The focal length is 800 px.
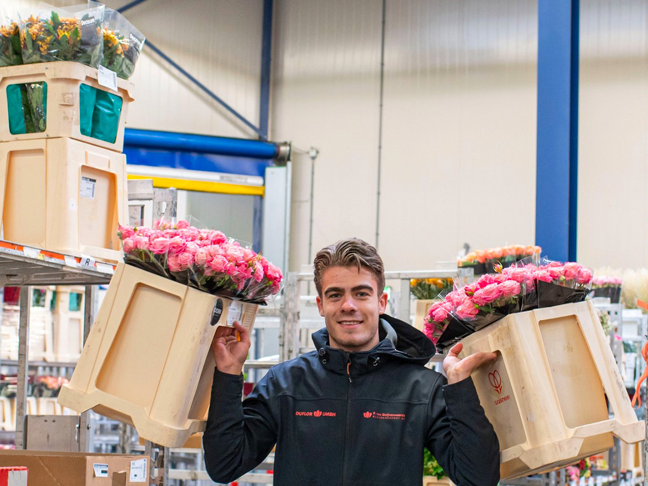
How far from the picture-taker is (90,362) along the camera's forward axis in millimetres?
2432

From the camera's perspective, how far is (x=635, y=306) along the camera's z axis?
829 cm

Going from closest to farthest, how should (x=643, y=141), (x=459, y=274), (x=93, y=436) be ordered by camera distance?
(x=459, y=274)
(x=93, y=436)
(x=643, y=141)

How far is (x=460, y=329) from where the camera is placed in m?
2.47

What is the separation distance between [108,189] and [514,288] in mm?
1785

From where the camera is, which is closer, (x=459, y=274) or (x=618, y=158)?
(x=459, y=274)

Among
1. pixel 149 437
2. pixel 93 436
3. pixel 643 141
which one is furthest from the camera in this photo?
pixel 643 141

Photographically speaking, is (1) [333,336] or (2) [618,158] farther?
(2) [618,158]

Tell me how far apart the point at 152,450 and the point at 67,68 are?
1.47 m

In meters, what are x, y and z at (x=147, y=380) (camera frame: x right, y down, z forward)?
(-0.53, 0.41, 2.40)

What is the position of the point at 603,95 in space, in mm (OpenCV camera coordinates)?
(3737, -1968, 10727)

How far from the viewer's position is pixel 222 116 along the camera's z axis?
12.4 metres

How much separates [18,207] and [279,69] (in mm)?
10005

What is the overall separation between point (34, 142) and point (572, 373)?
6.95 ft

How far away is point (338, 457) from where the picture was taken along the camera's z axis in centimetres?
243

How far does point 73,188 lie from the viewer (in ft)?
10.0

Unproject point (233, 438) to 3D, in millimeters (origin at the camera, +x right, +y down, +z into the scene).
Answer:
(-277, 594, 2439)

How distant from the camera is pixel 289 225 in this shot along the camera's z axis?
39.1 feet

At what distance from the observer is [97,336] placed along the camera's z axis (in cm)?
244

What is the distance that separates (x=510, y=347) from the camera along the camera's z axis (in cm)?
230

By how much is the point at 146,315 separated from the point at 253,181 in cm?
955

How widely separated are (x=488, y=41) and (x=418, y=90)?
47.2 inches

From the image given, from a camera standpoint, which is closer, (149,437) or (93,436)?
(149,437)
